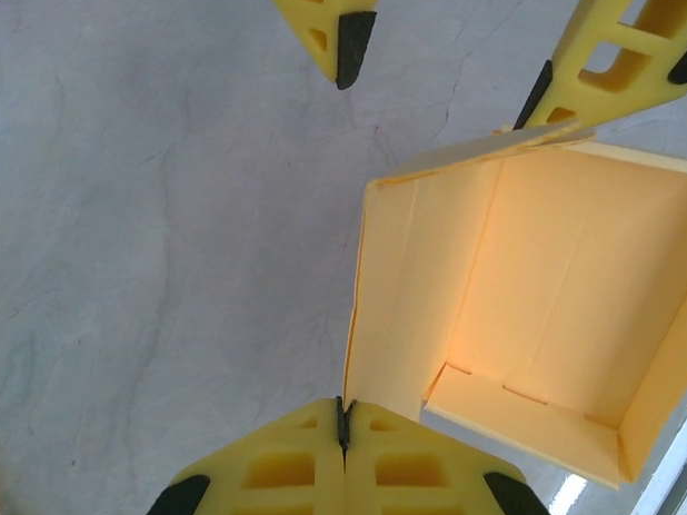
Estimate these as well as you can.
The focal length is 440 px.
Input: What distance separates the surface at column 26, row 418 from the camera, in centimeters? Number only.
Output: 37.8
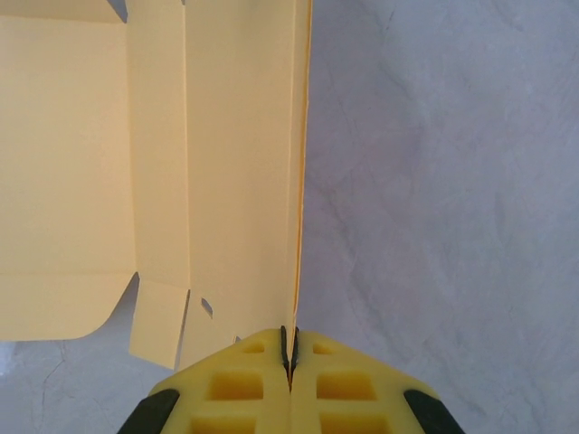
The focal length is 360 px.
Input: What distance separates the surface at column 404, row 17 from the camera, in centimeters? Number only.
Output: 29.1
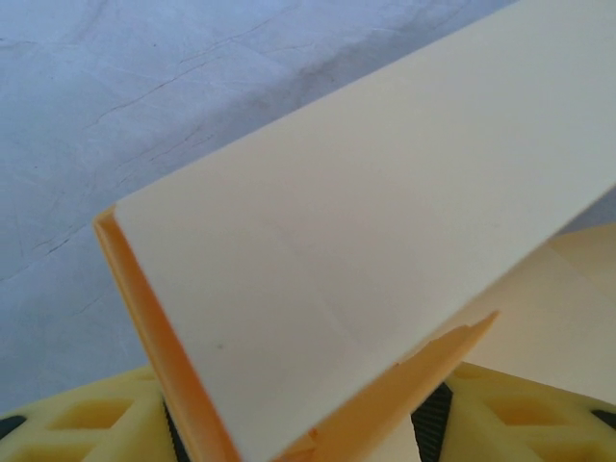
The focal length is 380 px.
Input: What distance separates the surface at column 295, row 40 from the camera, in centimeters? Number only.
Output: 19.6
